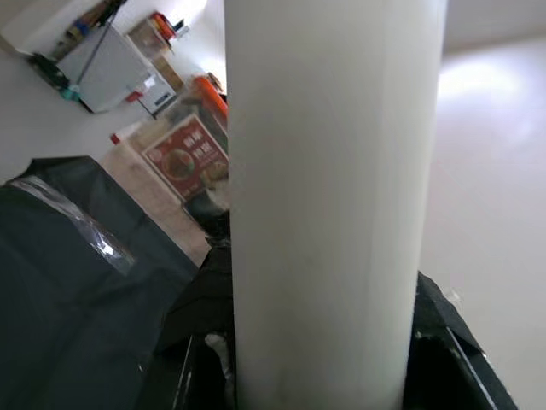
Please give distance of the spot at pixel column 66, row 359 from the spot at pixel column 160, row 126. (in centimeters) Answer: Approximately 79.0 centimeters.
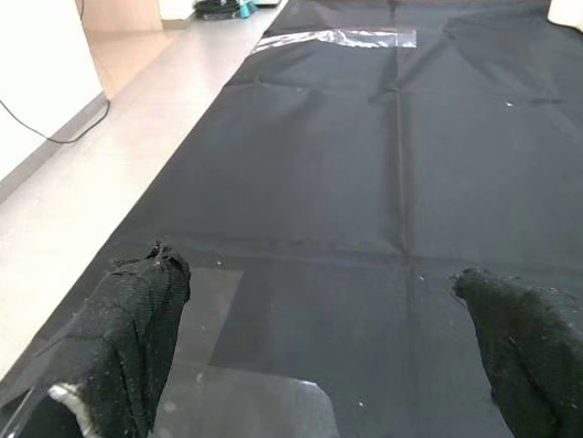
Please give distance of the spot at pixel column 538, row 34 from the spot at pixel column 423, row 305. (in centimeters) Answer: Approximately 44.0 centimeters.
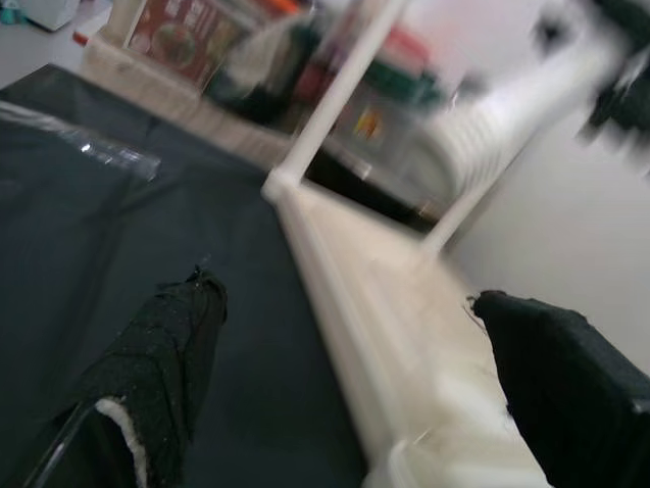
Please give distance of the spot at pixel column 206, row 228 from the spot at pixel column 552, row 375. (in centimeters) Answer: Approximately 41.4 centimeters.
